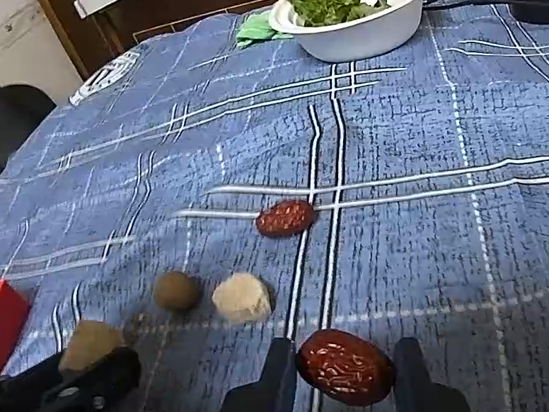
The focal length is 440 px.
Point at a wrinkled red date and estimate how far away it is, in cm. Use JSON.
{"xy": [339, 362], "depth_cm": 10.9}
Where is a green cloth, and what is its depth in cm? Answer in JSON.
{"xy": [253, 30], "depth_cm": 42.5}
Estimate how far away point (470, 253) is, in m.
0.177
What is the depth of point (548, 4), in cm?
29.0
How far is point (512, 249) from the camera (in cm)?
17.1
